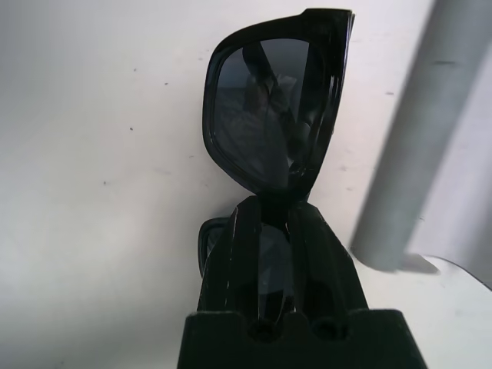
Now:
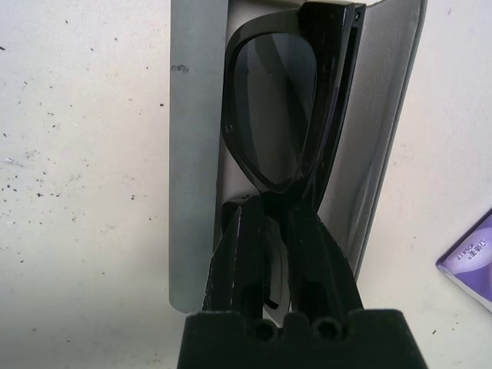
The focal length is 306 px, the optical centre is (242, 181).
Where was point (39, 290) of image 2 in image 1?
hidden
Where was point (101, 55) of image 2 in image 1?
[367, 48]
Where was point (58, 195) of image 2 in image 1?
hidden
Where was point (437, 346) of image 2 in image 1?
out of view
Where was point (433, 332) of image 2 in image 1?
out of view
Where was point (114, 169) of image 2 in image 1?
[343, 141]
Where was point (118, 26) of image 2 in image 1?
[386, 27]
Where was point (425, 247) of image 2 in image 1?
out of view
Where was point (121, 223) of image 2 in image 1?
[330, 188]
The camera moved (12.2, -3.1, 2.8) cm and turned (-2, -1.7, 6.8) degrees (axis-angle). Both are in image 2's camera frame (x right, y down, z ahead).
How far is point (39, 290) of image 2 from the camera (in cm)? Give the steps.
Same point in image 1: hidden, so can't triangulate
Depth by eye ≈ 16.2 cm
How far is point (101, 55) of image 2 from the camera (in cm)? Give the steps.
Same point in image 1: (367, 48)
Lens distortion: small
Without the rotation = (367, 48) rotated by (2, 1.7, -6.8) degrees = (362, 18)
Parallax in x = 362 − 101 = 261 px
Pixels from centre = 362 − 242 = 120 px
Depth = (focal length × move right − pixels from centre × move ahead) / parallax = (306 × 12.2 − 120 × 2.8) / 261 = (3733.2 − 336) / 261 = 3397.2 / 261 = 13.0 cm
